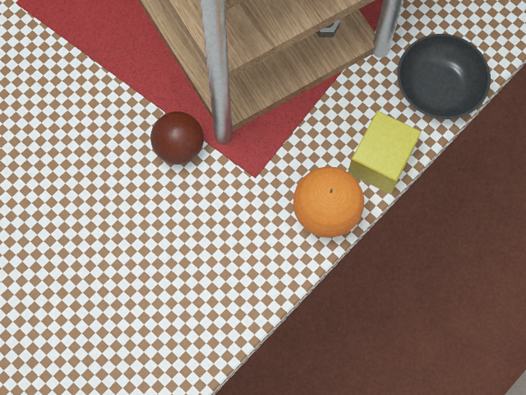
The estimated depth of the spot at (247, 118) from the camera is 1.070 metres.
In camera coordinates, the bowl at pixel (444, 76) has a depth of 1.101 metres.
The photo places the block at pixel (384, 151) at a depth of 1.026 metres.
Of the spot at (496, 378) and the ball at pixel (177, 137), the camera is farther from the spot at (496, 378).
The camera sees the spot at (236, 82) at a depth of 1.080 metres.
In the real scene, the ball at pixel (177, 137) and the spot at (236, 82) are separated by 0.107 metres, point to point.
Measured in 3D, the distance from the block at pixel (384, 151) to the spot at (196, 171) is 0.204 metres.
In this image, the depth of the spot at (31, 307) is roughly 1.022 metres.
